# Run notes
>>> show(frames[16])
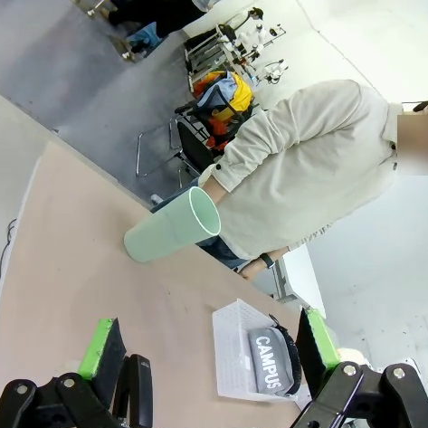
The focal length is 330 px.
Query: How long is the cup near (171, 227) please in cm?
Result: Looks like 17.3 centimeters.
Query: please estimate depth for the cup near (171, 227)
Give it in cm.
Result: I'd estimate 52.5 centimeters.
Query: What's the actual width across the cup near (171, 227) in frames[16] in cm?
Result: Just about 7.4 centimeters.
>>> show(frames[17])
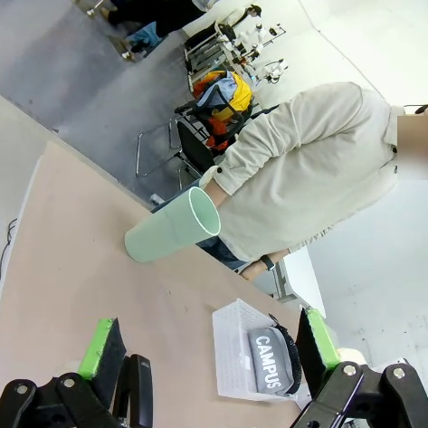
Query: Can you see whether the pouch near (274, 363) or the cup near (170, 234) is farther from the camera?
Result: I'd go with the pouch.
